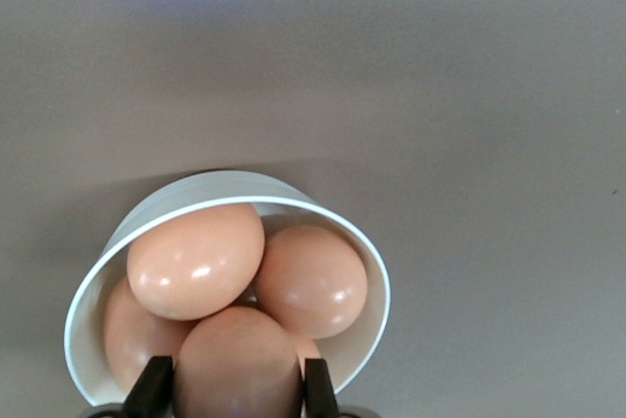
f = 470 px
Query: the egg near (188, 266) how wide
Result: 0.046 m
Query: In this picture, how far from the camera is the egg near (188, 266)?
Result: 0.145 m
